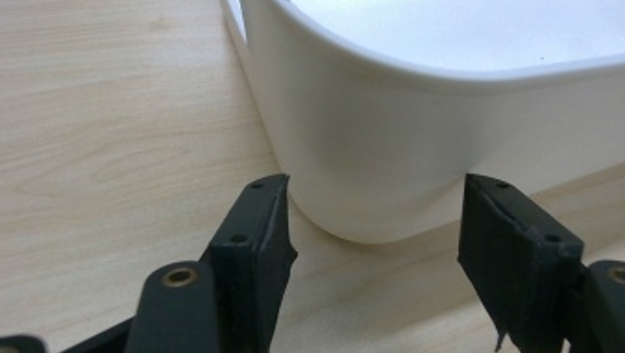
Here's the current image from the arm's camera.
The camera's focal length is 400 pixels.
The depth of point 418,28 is 211 millimeters.
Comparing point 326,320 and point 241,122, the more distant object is point 241,122.
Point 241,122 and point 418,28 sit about 109 millimeters from each other.
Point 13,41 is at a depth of 199 millimeters.
